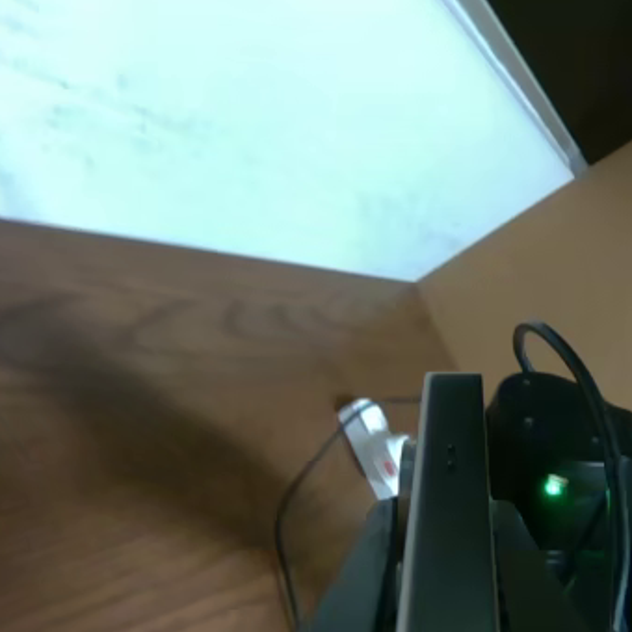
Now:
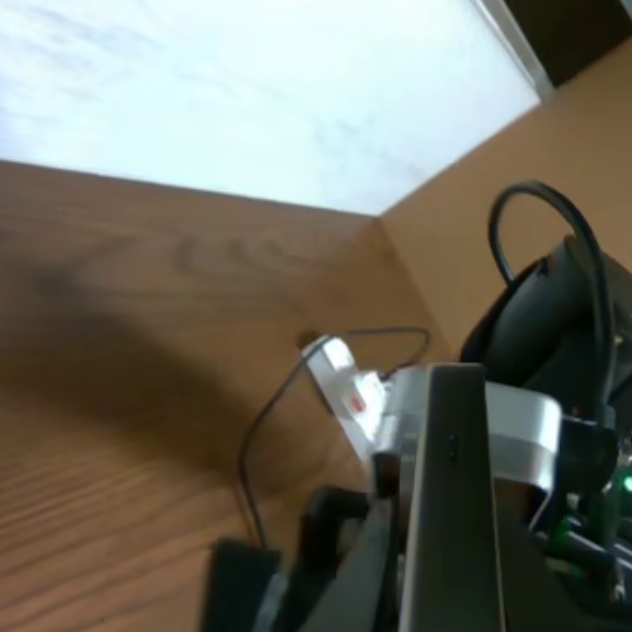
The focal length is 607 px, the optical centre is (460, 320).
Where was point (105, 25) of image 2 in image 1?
[182, 116]
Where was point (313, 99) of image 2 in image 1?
[360, 177]
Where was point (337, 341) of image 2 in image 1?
[373, 407]
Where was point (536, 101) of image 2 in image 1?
[570, 178]
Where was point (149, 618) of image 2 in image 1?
out of view
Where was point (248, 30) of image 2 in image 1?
[306, 119]
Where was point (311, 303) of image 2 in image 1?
[349, 366]
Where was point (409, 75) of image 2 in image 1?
[450, 155]
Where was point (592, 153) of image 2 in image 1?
[623, 228]
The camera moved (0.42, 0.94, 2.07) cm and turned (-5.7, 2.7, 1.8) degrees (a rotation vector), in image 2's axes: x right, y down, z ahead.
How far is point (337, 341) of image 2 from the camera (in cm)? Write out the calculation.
In image 1: (373, 407)
Lens distortion: small
Without the rotation = (373, 407) rotated by (5.7, -2.7, -1.8) degrees = (346, 350)
Disparity in x = 346 - 337 = 9 px, too small to triangulate
Depth by eye ≈ 71.0 cm
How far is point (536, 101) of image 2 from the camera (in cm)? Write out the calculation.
In image 1: (570, 178)
Lens distortion: small
Without the rotation = (570, 178) rotated by (5.7, -2.7, -1.8) degrees = (538, 111)
Disparity in y = 111 - 101 = 10 px
Pixels from centre = 111 - 320 = -209 px
Depth = (focal length * move down - pixels from centre * move ahead) / disparity = (607 * 0.94 - (-209) * 2.07) / 10 = (570.58 - (-432.63)) / 10 = 1003.21 / 10 = 100.3 cm
